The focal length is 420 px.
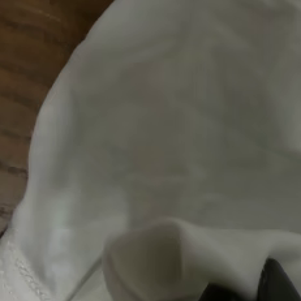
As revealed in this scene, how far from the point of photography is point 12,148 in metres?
0.13

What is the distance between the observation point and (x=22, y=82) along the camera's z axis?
131 millimetres

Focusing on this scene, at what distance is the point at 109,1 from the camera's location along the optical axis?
5.08 inches

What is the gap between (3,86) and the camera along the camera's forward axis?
5.18 inches

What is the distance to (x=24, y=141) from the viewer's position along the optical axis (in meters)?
0.13

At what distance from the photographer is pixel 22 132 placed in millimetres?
133

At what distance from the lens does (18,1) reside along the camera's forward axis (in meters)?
0.13

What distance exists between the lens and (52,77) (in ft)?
0.43

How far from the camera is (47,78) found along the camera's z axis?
0.13 meters
